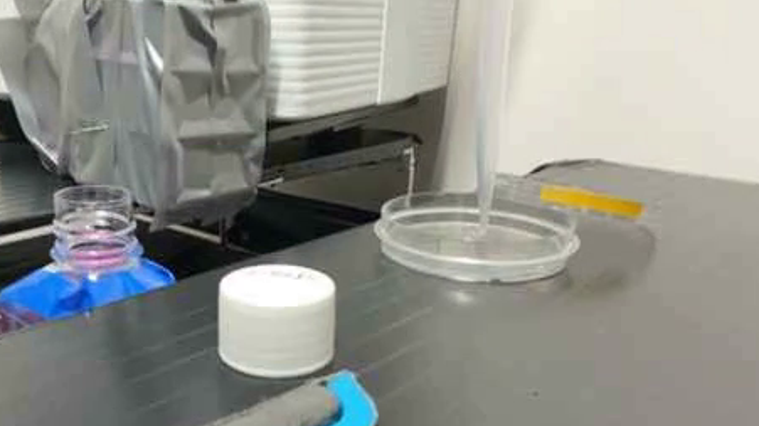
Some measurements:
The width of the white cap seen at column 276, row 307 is 4 cm.
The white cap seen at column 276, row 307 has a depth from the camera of 23 cm.
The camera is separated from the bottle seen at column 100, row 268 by 31 cm.
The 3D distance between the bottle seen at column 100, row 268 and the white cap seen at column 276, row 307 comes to 11 cm.
